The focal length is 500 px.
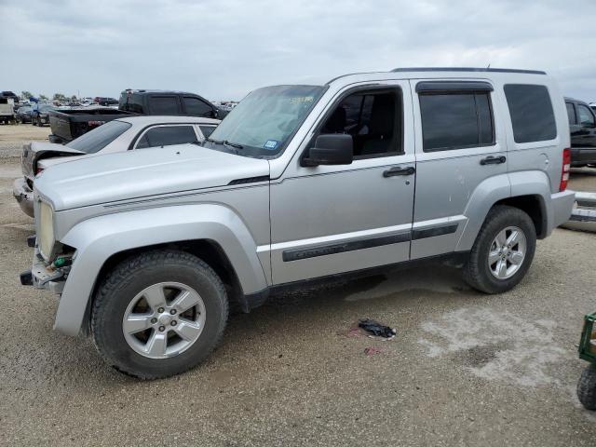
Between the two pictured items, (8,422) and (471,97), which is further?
(471,97)

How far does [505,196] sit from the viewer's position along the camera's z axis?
445 cm

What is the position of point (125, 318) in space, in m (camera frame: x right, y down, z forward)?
(-1.08, 0.59, 3.14)

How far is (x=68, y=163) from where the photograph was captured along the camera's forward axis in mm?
3912

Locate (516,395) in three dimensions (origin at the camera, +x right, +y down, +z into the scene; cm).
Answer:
(137, 108, 317)

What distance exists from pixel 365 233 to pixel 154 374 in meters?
1.82

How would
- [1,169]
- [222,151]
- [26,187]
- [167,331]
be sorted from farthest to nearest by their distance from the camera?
[1,169] > [26,187] > [222,151] > [167,331]

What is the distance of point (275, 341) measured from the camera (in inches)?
155

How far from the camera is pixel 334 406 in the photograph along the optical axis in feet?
10.0

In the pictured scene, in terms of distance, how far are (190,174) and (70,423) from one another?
1638 millimetres

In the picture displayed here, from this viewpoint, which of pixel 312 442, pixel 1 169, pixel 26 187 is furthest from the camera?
pixel 1 169

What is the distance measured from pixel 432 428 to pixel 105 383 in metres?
2.10

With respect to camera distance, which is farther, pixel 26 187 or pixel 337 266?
pixel 26 187

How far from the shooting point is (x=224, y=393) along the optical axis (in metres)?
3.22

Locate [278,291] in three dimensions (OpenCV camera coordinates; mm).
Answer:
(-139, 500, 3682)

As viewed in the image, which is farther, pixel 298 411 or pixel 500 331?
pixel 500 331

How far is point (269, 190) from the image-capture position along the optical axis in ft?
11.3

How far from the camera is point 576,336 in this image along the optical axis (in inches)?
157

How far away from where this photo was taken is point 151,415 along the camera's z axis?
299 centimetres

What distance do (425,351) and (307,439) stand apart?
132 cm

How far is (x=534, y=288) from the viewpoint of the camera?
16.4 feet

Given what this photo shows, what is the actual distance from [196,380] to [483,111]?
3238mm

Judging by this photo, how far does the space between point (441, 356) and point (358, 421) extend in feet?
3.38
